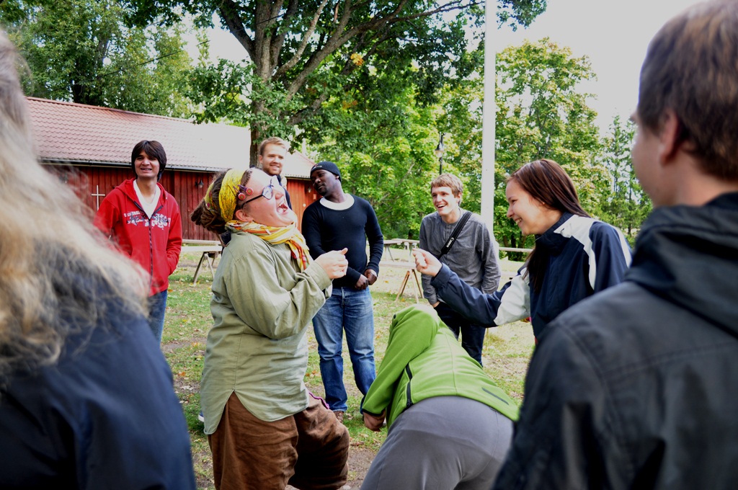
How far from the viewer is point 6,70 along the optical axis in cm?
105

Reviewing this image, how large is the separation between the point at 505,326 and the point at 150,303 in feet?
30.2

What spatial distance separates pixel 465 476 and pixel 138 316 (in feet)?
4.93

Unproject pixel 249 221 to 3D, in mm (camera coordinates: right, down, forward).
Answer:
(-619, -121, 3051)

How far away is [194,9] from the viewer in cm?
1314

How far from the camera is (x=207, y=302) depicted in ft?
37.4

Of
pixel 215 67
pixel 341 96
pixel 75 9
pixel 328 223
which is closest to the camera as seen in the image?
pixel 328 223

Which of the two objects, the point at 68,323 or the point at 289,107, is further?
the point at 289,107

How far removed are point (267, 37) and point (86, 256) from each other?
41.1 ft

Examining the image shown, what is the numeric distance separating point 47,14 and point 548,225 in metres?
29.9

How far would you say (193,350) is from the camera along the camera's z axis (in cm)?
768

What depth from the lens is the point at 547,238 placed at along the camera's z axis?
110 inches

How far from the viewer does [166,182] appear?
25.2 metres

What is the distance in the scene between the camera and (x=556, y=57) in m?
32.9

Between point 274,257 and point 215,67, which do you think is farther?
point 215,67

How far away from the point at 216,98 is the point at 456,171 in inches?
862

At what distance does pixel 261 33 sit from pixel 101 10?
21.8m

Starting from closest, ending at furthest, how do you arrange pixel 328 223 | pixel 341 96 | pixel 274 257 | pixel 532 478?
pixel 532 478, pixel 274 257, pixel 328 223, pixel 341 96

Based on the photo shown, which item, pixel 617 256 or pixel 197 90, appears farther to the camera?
pixel 197 90

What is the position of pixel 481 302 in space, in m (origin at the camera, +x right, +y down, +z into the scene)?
(0.62, 0.31, 3.23)

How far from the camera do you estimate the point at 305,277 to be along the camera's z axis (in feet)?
9.88

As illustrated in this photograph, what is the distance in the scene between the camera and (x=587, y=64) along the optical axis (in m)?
32.8

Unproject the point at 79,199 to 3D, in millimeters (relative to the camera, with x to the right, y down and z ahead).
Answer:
(-565, -89, 1156)
